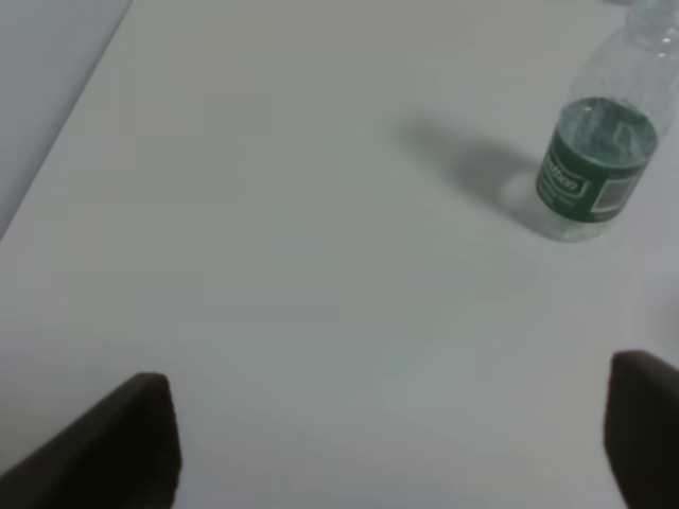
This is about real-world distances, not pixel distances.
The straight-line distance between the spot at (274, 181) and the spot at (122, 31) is 22cm.
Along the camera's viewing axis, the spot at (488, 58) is 55cm out.
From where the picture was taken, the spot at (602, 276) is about 42cm away.
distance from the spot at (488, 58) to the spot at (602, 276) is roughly 23cm
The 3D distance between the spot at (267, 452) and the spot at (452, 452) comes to 10cm.
